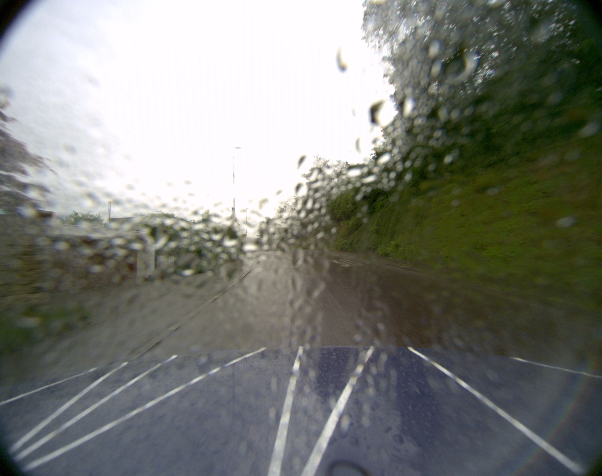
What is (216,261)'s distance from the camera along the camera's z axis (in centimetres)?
1145

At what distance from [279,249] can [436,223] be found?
164 feet

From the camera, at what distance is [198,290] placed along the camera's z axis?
6.98 metres

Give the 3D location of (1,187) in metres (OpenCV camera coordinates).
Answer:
(-5.01, -0.88, 3.53)

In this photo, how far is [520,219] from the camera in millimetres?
7102

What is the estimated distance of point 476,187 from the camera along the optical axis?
9367 millimetres

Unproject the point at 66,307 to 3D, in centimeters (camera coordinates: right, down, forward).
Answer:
(-444, 126, 399)

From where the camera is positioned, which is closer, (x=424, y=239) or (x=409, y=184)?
(x=424, y=239)

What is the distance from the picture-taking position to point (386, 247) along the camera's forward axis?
48.5ft

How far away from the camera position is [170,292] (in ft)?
22.8

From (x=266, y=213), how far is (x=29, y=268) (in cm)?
7276

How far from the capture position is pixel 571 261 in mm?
5298

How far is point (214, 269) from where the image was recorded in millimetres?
10757

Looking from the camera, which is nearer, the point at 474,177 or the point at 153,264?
the point at 474,177

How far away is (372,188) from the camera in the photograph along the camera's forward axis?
66.9ft

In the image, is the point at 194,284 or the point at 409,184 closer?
the point at 194,284

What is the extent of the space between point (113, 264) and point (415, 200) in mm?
18528

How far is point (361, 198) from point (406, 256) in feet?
41.9

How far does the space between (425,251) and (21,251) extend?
12915 mm

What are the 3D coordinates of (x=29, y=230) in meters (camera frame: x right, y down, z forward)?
(-4.44, -0.16, 3.44)

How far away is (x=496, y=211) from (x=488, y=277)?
3037 millimetres

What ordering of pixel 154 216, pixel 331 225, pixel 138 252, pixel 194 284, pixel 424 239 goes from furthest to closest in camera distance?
pixel 331 225, pixel 154 216, pixel 138 252, pixel 424 239, pixel 194 284

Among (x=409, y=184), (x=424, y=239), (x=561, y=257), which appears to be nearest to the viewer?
(x=561, y=257)
